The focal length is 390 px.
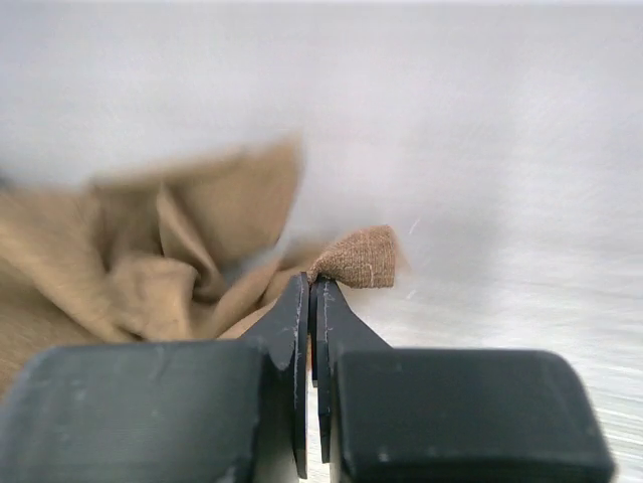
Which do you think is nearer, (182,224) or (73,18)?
(182,224)

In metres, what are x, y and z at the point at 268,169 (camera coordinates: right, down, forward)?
(-0.055, -0.072, 0.400)

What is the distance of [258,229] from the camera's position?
39.1 centimetres

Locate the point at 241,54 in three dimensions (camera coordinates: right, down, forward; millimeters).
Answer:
(-90, -205, 432)

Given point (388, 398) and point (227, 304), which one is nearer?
point (388, 398)

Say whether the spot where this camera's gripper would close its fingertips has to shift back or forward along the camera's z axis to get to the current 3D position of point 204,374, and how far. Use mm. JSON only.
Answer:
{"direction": "back", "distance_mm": 117}

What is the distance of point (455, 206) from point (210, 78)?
0.298 metres

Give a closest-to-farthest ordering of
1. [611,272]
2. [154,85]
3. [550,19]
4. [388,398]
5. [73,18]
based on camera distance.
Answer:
1. [388,398]
2. [611,272]
3. [550,19]
4. [154,85]
5. [73,18]

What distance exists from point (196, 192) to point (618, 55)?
41.8cm

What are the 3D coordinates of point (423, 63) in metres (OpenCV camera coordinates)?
(0.100, -0.176, 0.390)

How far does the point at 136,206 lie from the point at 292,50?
0.760 ft

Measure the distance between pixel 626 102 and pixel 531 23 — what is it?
4.46 inches

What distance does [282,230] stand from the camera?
0.393 metres

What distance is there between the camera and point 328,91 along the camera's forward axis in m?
0.405

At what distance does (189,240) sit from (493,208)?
283 mm

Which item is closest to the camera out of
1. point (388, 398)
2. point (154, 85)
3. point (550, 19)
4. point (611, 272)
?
point (388, 398)

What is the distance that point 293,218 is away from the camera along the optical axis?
1.288ft

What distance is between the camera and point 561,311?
0.334 metres

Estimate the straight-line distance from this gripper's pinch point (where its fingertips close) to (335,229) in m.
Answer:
0.233

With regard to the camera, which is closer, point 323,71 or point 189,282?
point 189,282

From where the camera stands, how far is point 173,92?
0.443 meters

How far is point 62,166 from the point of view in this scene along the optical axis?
0.459 m

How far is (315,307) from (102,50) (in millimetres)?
509

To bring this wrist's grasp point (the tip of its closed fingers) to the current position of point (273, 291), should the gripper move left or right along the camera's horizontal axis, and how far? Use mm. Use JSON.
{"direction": "left", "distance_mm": 42}

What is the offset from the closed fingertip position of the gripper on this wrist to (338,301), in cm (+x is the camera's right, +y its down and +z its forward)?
(0.7, 0.0, -3.4)

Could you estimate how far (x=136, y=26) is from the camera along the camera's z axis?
46.6 centimetres

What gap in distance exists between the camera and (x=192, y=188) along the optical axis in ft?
1.310
